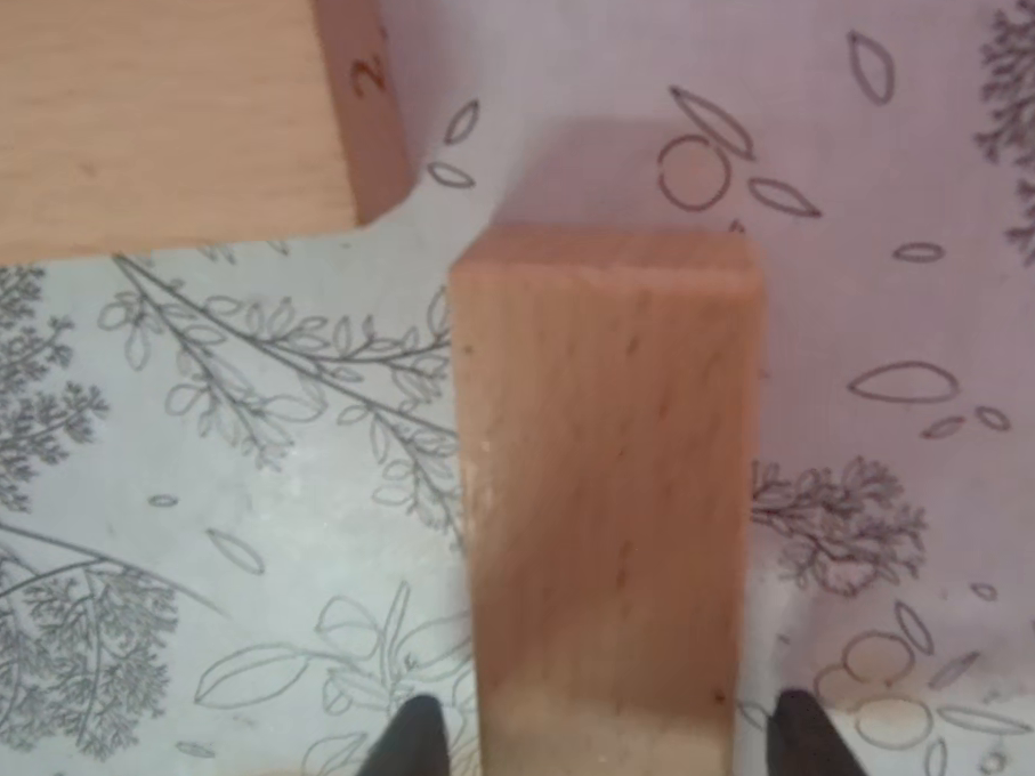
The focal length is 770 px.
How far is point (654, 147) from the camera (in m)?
0.079
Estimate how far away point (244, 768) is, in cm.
11.9
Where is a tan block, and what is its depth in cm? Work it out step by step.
Location: (606, 541)
Opposite edges: (471, 599), (743, 604)
Size in the image = sqrt((743 - 471)^2 + (604 - 599)^2) = 272 px
Actual size ≈ 2.9 cm
Distance = focal length * actual size / size in the image = 770 * 2.9 / 272 = 8.2 cm
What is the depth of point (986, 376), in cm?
8.3
